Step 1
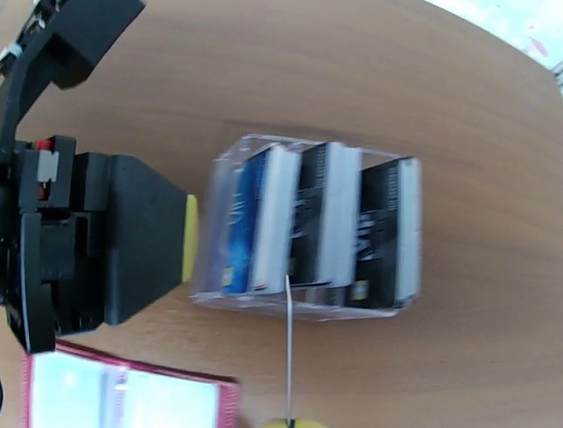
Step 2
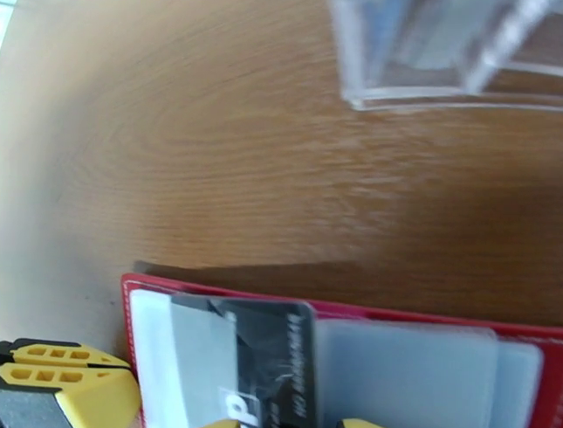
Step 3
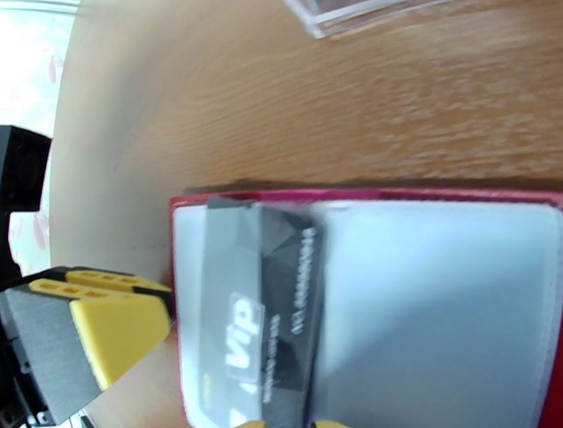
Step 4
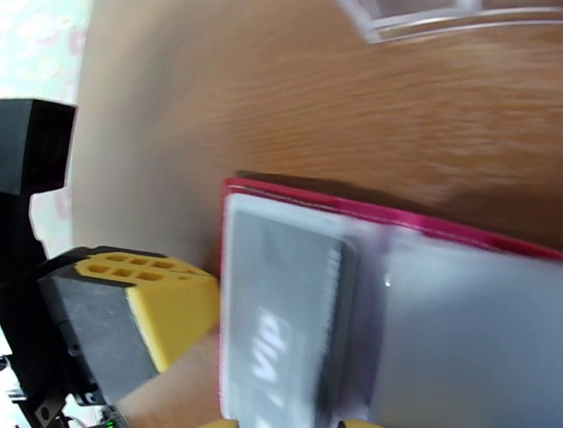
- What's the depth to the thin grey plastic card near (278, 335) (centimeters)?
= 11.3
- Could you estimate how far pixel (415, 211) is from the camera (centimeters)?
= 8.7
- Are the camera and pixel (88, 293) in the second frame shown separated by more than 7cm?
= Yes.
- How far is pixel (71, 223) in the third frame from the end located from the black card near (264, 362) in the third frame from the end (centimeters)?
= 15.1
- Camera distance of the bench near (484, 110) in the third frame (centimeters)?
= 7.1
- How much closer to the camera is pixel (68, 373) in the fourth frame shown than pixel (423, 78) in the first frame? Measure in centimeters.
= 22.8
